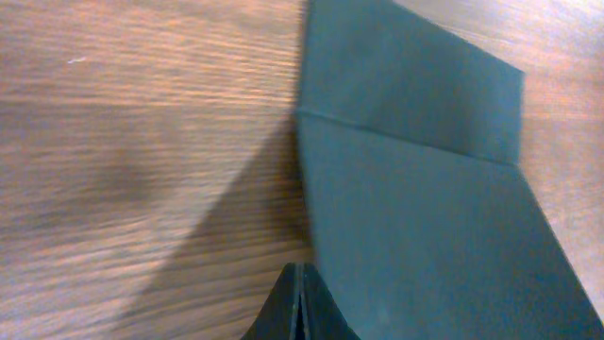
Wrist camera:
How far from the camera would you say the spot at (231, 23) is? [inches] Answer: ~5.3 inches
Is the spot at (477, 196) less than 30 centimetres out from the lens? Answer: yes
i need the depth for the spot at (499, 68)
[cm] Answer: ~23.5 centimetres
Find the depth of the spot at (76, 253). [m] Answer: ~0.106 metres
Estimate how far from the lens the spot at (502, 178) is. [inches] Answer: ~8.9 inches
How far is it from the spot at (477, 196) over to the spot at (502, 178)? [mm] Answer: ~41 millimetres
